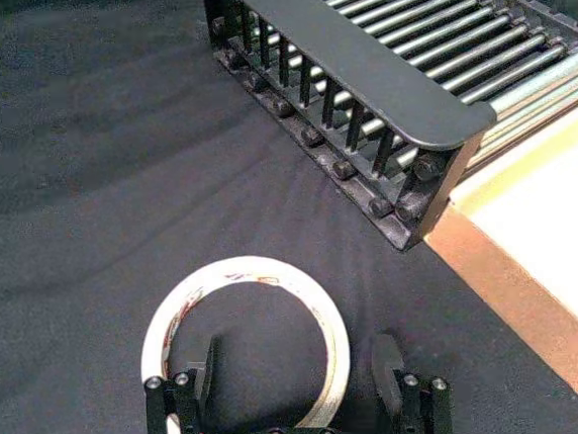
white tape (x, y): (247, 282)
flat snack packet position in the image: not in view
